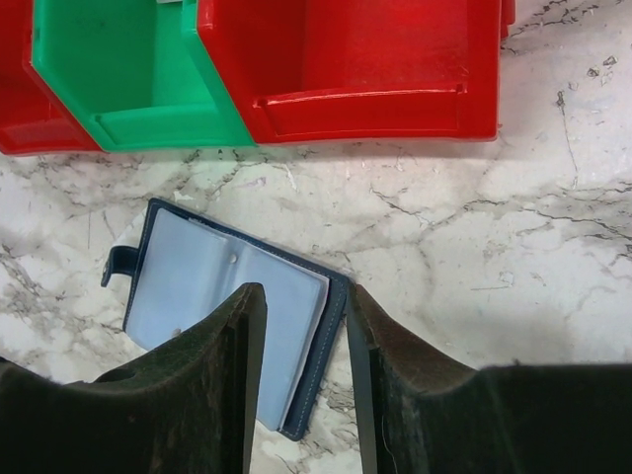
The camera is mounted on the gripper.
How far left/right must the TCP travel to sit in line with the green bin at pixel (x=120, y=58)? 123 millimeters left.
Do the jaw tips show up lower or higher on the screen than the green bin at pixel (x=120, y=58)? Lower.
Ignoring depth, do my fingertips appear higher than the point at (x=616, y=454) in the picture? Yes.
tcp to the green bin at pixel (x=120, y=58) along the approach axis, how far Approximately 186 millimeters.
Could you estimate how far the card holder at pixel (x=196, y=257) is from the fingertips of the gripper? Approximately 142 millimeters.
